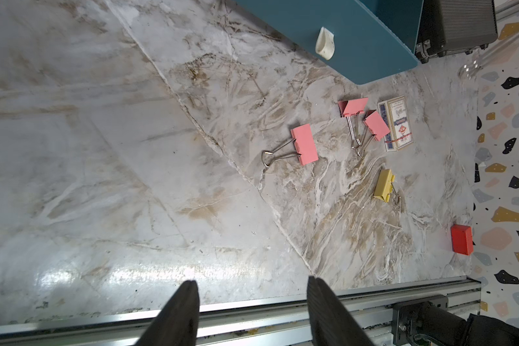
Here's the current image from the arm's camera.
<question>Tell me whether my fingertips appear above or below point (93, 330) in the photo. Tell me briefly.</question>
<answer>In the photo, the fingertips are above point (93, 330).</answer>
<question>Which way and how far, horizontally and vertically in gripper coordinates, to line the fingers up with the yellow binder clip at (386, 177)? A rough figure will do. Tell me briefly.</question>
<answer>You'd move 23 cm to the right and 10 cm down.</answer>
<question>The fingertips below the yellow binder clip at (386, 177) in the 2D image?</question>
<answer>Yes.</answer>
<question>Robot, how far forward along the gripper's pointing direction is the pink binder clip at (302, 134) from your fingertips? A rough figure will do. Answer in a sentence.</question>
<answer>Moving straight along its axis, the tool tip reaches the level of the pink binder clip at (302, 134) after 23 cm.</answer>
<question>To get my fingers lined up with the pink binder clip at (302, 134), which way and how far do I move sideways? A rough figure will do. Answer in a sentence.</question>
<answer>The side-to-side move that centers the gripper on the pink binder clip at (302, 134) is 7 cm to the right.</answer>
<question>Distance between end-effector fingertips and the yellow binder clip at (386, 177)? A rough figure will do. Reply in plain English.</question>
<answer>Distance from the fingertips to the yellow binder clip at (386, 177): 37 cm.</answer>
